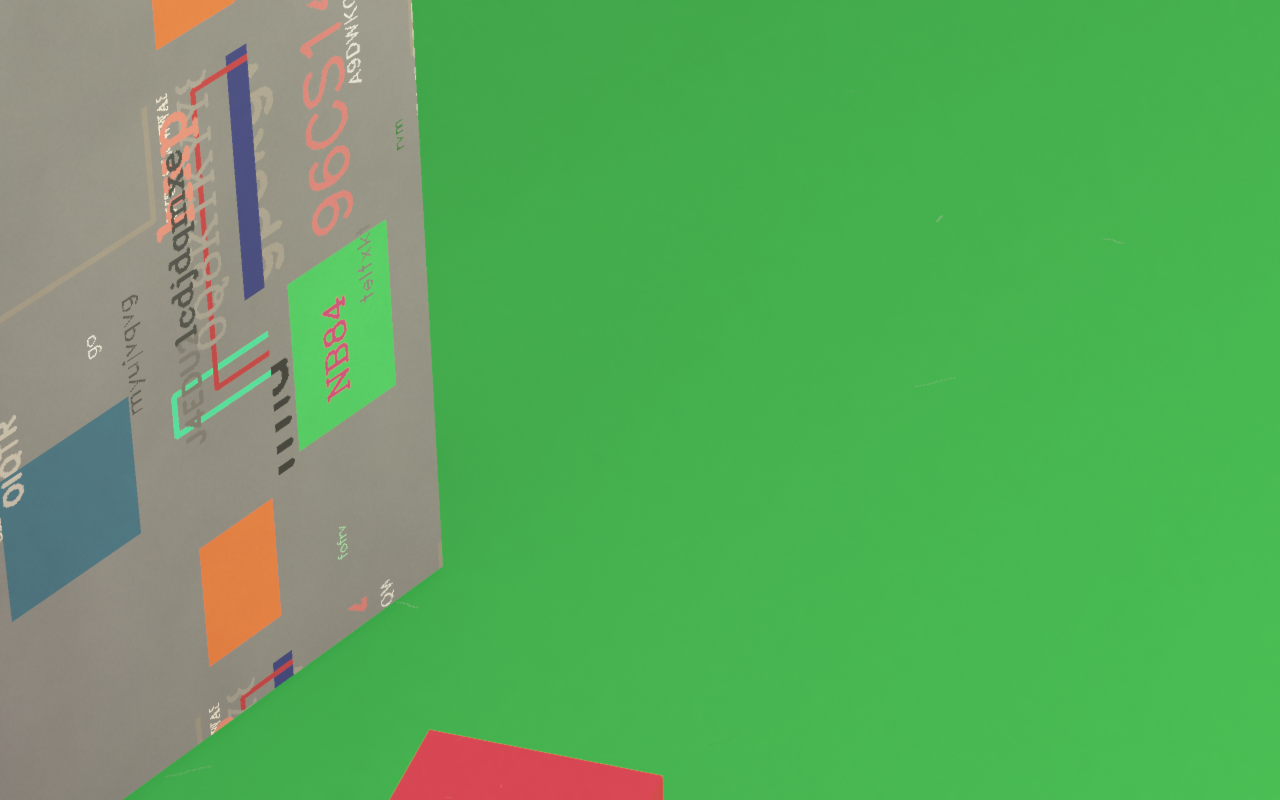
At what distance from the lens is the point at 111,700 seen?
1.243 meters

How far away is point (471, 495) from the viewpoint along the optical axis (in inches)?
53.04

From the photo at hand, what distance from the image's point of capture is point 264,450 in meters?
1.253

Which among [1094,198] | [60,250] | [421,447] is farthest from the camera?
[1094,198]

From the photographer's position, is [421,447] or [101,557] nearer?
[101,557]

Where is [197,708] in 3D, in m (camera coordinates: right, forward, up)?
(-0.097, 1.269, -0.068)

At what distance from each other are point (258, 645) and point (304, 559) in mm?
22

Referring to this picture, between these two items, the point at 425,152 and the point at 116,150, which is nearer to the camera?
the point at 116,150

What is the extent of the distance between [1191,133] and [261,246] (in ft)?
1.067

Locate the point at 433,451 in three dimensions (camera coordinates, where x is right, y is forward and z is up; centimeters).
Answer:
(-4.7, 130.4, -1.2)

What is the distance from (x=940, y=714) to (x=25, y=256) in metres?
0.242

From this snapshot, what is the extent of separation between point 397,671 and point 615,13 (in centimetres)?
27.7

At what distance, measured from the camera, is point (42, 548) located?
1.204 meters

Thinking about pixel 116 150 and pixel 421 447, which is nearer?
pixel 116 150

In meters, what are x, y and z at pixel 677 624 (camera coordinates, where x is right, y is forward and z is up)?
(0.008, 1.306, -0.051)

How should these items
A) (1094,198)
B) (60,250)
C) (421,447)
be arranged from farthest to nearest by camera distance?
(1094,198), (421,447), (60,250)

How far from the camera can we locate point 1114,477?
4.419 ft

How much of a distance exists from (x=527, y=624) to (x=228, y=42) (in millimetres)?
181

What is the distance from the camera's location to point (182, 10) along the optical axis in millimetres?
1175

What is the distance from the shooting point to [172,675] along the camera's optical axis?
1.257 m

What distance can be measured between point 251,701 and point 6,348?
144 millimetres

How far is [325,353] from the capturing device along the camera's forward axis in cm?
125.8

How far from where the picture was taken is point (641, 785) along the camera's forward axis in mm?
1182
